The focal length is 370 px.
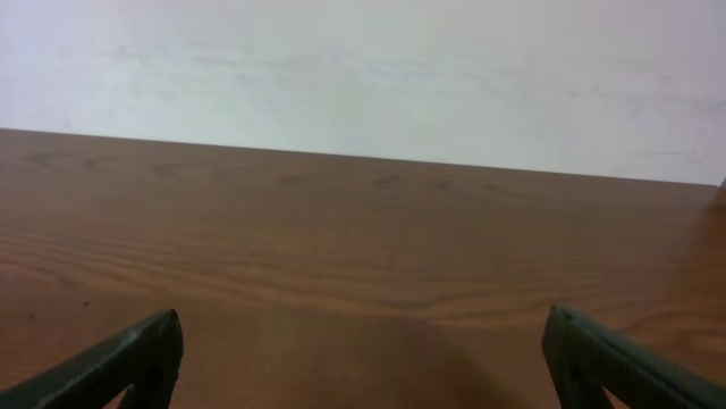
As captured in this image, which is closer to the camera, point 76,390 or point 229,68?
point 76,390

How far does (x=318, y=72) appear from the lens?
0.558 meters

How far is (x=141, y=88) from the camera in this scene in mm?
595

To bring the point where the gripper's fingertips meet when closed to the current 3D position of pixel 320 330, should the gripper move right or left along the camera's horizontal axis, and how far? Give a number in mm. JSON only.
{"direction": "left", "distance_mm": 33}

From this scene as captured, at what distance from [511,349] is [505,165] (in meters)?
0.375

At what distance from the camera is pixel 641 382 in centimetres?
6.4

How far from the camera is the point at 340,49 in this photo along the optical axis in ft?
1.770

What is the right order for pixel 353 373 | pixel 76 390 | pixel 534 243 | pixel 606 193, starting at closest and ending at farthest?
pixel 76 390
pixel 353 373
pixel 534 243
pixel 606 193

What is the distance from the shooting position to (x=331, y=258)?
1.268 ft

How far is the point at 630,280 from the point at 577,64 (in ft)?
1.035

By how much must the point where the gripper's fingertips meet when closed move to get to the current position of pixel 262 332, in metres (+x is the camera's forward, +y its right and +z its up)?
(0.206, -0.079, -0.071)

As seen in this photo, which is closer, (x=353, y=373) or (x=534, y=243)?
(x=353, y=373)

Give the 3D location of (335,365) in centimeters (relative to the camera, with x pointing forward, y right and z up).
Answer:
(27.8, -1.9, -12.3)

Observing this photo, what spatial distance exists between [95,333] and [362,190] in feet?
1.103

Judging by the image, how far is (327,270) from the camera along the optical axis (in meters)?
0.370

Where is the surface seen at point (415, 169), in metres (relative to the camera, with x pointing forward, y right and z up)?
(0.589, 0.089, 0.053)

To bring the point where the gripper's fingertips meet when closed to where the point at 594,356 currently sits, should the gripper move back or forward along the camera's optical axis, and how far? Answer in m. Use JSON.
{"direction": "back", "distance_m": 0.019}

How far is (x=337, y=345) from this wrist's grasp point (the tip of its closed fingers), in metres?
0.215

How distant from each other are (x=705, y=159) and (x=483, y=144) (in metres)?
0.347

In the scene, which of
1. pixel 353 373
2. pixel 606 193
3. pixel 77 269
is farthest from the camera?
pixel 606 193

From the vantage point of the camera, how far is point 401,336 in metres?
0.305

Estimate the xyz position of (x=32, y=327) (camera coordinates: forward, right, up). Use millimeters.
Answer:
(293, -263, -100)

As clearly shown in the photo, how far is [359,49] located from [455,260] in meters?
0.336

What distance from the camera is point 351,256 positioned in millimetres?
392

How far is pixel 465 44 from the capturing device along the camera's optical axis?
523mm

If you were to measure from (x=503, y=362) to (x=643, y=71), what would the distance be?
490 millimetres
